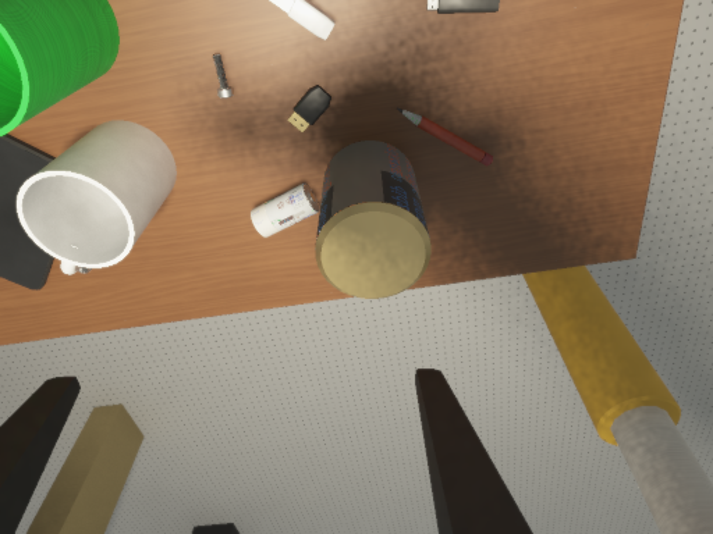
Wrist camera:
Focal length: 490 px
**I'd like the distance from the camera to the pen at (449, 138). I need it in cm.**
Approximately 36.8 cm.

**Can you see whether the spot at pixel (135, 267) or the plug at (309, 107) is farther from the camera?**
The spot at pixel (135, 267).

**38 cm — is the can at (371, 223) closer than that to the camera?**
Yes.

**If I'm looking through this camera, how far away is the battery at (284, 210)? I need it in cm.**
Approximately 38.5 cm.

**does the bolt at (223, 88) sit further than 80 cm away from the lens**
No.

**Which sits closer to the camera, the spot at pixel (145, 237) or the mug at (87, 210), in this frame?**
The mug at (87, 210).

